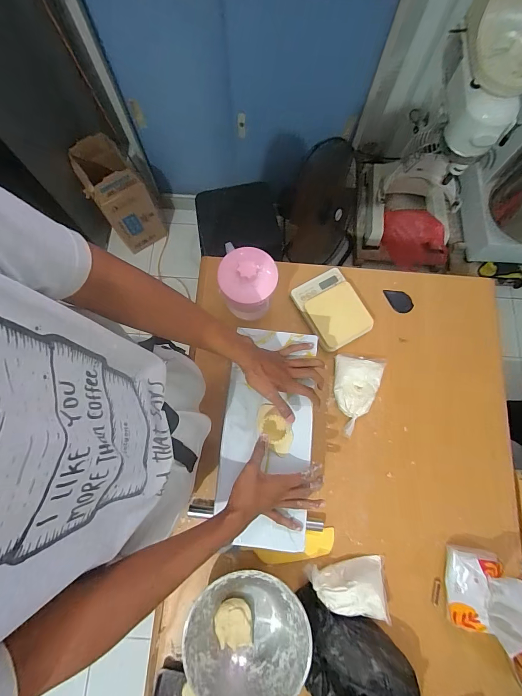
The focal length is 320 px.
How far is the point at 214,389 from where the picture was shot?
0.755 m

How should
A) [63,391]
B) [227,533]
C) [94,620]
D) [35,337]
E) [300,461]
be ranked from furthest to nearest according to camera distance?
[300,461], [227,533], [94,620], [63,391], [35,337]

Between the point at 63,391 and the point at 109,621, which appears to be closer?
the point at 63,391

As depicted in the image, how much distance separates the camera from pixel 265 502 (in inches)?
19.34

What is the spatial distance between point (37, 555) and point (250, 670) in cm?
56.2

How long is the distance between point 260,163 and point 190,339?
4.312 ft

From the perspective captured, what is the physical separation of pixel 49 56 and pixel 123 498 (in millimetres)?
1751

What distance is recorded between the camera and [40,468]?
253mm

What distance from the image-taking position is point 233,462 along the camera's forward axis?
0.573 meters

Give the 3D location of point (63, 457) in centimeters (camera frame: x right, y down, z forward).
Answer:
(-16.6, 9.2, 27.2)

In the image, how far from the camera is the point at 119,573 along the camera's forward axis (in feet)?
1.232

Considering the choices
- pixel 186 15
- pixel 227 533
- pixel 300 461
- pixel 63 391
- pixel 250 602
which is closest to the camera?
pixel 63 391

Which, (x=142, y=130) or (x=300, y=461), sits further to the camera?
(x=142, y=130)

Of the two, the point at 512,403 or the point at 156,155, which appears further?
the point at 156,155

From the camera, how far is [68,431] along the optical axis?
0.920 feet

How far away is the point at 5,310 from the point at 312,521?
650 millimetres

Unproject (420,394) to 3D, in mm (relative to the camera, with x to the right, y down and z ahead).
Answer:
(369, 107, 749)

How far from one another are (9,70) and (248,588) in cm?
200.9

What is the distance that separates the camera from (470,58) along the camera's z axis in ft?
3.412

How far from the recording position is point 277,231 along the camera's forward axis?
4.075ft

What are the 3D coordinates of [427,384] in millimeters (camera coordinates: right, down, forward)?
(388, 85, 753)

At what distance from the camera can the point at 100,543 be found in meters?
0.331

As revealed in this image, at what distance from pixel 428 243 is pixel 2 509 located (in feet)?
5.871
